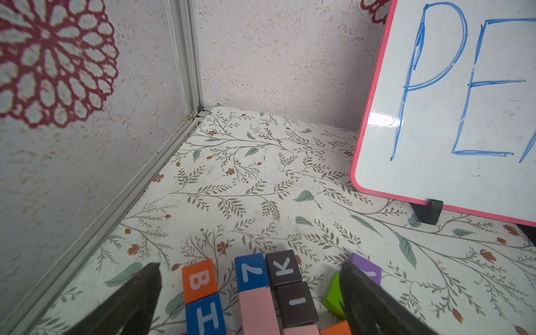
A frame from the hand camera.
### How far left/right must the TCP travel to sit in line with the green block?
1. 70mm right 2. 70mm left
1.

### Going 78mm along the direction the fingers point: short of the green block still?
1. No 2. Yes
1.

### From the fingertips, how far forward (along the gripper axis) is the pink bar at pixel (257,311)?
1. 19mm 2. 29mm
2.

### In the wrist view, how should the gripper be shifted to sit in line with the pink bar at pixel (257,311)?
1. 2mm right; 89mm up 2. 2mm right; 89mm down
2.

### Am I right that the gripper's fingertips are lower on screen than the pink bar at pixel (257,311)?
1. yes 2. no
2.

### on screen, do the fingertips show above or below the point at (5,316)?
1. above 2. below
1.

